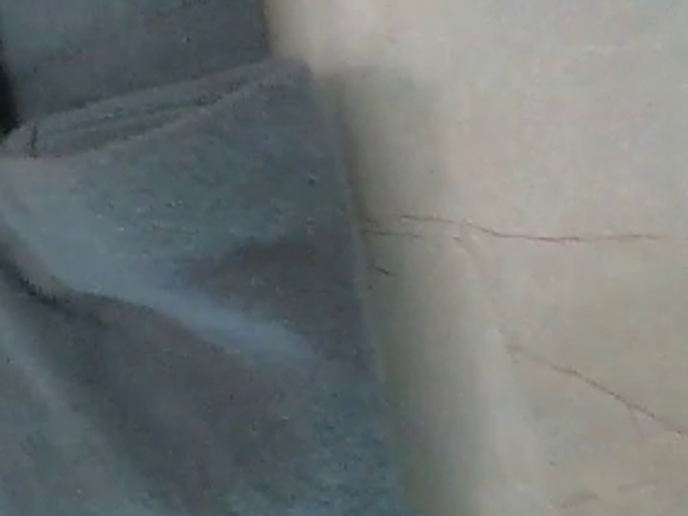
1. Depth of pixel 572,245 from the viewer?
127 millimetres from the camera.
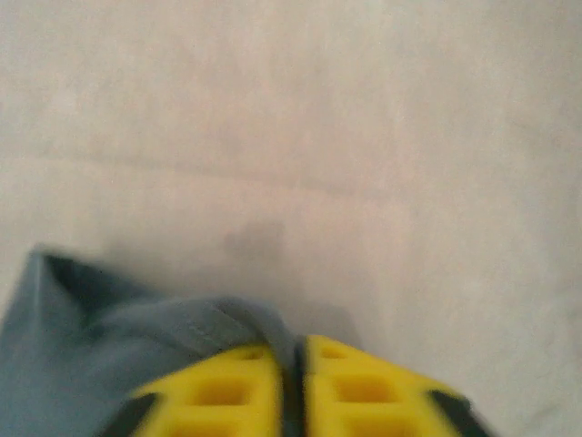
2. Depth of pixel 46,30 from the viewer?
176 millimetres from the camera.
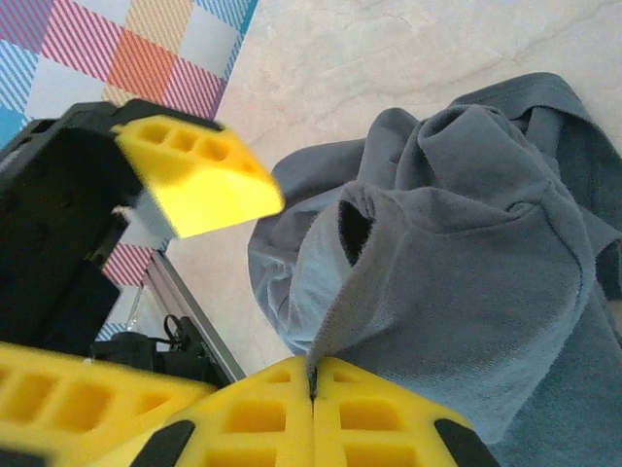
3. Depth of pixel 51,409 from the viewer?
84 millimetres from the camera.
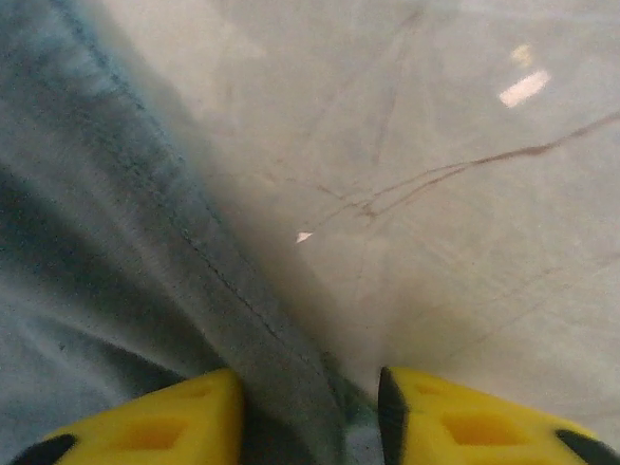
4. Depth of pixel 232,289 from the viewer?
79 millimetres from the camera.
